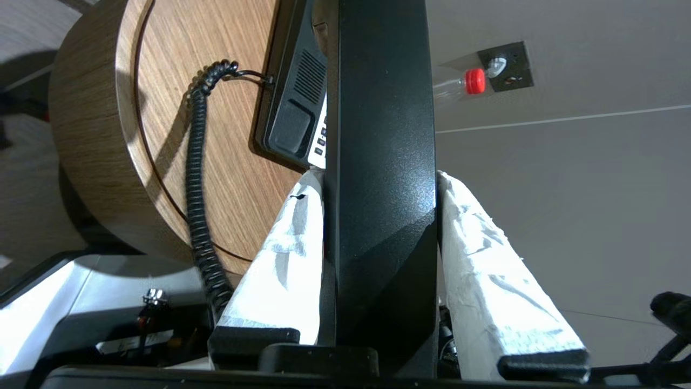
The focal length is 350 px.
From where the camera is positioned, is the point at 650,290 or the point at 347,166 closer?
the point at 347,166

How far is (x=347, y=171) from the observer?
0.312 feet

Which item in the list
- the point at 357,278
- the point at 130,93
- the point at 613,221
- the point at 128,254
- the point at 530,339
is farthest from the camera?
the point at 613,221

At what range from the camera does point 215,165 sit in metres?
0.381

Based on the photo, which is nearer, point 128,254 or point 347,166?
point 347,166

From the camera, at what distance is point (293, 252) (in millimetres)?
78

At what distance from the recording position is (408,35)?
0.105 m

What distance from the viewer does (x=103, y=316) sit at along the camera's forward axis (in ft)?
1.866

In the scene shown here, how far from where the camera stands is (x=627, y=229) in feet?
2.645

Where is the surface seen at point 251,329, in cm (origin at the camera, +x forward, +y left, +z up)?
(6.2, 1.7, -2.3)

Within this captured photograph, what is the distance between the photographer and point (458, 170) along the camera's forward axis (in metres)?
1.073

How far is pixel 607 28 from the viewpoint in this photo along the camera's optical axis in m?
0.652

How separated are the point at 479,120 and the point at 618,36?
41.6cm

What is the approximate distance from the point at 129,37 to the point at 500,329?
360 mm

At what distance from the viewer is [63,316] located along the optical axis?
522mm

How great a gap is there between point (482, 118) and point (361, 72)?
1.038 meters

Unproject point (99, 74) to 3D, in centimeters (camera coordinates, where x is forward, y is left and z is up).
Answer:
(29.4, 20.9, 10.5)

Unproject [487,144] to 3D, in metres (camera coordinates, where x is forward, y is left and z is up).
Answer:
(1.052, -0.419, 0.164)

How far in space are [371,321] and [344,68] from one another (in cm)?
6.9

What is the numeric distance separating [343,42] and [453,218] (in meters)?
0.058

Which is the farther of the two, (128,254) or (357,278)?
(128,254)

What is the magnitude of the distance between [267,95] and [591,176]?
2.807 ft

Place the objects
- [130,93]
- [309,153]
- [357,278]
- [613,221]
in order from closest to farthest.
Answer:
[357,278], [130,93], [309,153], [613,221]
